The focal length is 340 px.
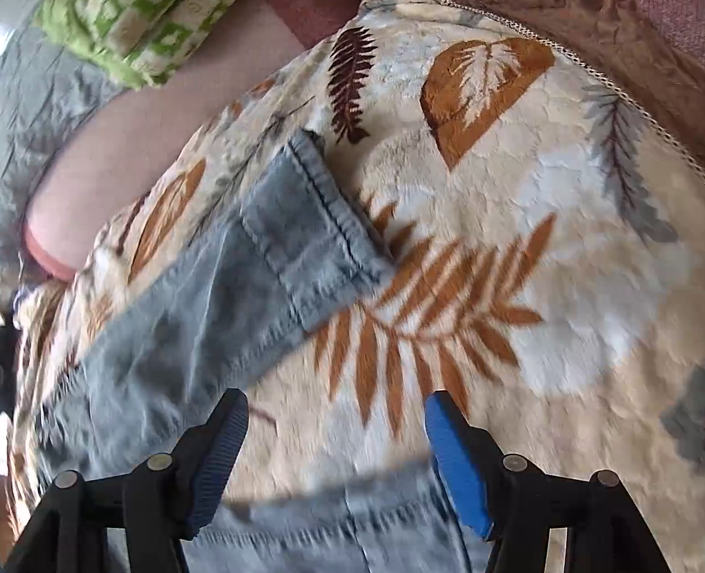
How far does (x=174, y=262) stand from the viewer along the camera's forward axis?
12.02 inches

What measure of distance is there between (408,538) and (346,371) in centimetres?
9.3

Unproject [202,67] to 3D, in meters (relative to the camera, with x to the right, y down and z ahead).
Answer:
(-0.202, -0.308, 0.371)

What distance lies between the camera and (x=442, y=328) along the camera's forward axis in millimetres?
165

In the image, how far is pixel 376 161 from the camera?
22.7 centimetres

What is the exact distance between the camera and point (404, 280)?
0.19 meters

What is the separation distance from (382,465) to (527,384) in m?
0.08

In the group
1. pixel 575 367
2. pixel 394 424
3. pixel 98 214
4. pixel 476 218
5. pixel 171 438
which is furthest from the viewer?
pixel 98 214

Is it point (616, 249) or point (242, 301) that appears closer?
point (616, 249)

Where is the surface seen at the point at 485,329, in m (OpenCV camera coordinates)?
(0.063, 0.020, 0.154)

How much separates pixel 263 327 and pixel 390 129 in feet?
0.55

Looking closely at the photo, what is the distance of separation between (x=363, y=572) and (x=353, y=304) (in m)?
0.14

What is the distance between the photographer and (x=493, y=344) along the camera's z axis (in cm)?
15.0

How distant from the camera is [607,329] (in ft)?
0.41

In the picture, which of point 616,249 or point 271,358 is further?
point 271,358

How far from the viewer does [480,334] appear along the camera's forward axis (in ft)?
0.51

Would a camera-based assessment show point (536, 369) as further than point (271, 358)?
No

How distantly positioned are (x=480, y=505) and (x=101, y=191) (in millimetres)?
644

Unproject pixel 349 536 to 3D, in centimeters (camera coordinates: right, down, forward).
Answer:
(0.0, 11.9, 13.3)

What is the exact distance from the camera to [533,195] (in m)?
0.17

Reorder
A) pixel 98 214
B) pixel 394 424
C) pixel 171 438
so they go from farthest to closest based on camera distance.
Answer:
pixel 98 214, pixel 171 438, pixel 394 424

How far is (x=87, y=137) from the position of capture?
0.39 meters

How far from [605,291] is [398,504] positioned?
5.40 inches
